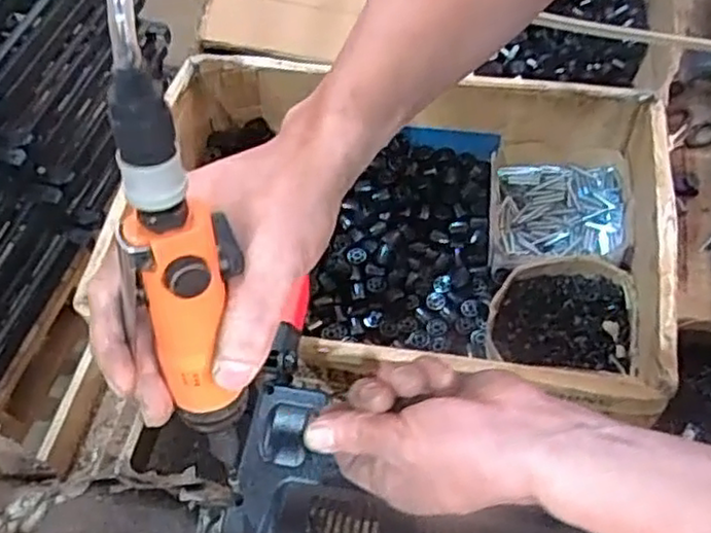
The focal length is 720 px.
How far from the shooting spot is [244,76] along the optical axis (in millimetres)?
826

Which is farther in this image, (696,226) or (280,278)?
(696,226)

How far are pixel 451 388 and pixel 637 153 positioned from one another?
0.436 metres

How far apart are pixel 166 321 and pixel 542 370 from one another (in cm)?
34.5

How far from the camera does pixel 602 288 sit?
73.8 centimetres

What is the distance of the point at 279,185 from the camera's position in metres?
0.348

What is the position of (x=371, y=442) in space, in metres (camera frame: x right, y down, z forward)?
(0.010, 0.102, 0.417)

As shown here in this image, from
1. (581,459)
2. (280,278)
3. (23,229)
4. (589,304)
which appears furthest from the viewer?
(23,229)

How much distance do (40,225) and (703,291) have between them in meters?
1.224

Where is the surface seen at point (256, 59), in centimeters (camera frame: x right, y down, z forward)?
(-11.1, -23.3, 81.1)

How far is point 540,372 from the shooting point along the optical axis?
57.4cm

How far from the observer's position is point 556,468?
0.379 metres

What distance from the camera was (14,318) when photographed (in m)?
1.450

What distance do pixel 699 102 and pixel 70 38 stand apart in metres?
1.202

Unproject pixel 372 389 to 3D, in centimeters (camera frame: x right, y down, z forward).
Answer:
(1.0, 7.4, 43.2)

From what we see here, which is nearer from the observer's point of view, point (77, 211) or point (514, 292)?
point (514, 292)

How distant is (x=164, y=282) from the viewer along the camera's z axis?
0.309 metres

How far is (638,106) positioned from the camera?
0.737 meters

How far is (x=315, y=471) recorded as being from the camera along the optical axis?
49.2 cm

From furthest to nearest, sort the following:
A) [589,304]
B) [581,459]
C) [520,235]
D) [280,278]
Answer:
[520,235] > [589,304] > [581,459] > [280,278]

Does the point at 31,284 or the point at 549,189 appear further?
the point at 31,284

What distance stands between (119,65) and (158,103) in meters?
0.018

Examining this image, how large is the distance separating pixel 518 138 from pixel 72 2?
3.383ft
